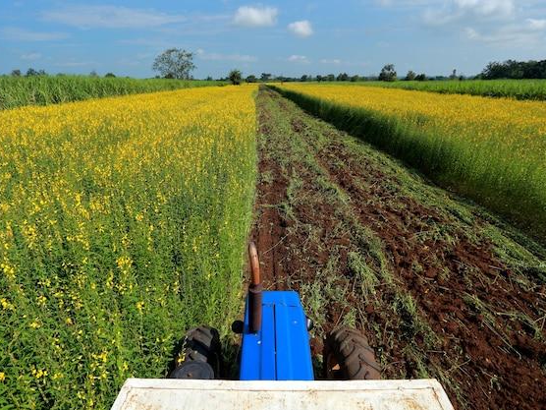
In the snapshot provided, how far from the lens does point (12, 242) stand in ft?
10.4

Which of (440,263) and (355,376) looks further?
(440,263)

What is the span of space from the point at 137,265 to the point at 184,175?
89.3 inches

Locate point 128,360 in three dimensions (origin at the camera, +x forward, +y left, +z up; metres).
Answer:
(2.30, 1.01, -1.08)

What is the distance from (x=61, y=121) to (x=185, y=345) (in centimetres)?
1030

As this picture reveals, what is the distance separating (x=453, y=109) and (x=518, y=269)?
11900 mm

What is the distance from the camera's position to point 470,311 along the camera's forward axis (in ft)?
14.0

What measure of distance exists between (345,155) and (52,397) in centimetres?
1094

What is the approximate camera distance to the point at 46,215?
12.1 ft

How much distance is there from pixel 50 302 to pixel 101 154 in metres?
5.14

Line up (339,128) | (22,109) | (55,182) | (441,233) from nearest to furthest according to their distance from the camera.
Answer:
(55,182)
(441,233)
(22,109)
(339,128)

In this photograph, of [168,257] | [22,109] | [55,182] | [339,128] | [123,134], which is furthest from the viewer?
[339,128]

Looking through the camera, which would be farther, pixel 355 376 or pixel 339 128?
pixel 339 128

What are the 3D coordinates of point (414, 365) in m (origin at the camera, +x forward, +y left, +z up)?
(3.44, -1.44, -1.63)

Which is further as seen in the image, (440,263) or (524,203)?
(524,203)

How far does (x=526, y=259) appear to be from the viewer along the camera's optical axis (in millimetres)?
5465

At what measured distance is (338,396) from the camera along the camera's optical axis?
122 centimetres

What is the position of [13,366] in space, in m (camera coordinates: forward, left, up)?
(1.85, 1.47, -0.91)

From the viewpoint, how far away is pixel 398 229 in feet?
20.9

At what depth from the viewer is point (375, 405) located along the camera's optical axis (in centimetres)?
120

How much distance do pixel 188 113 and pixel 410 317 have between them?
40.2 feet

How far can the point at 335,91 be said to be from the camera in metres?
31.0

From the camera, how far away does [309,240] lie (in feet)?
19.4
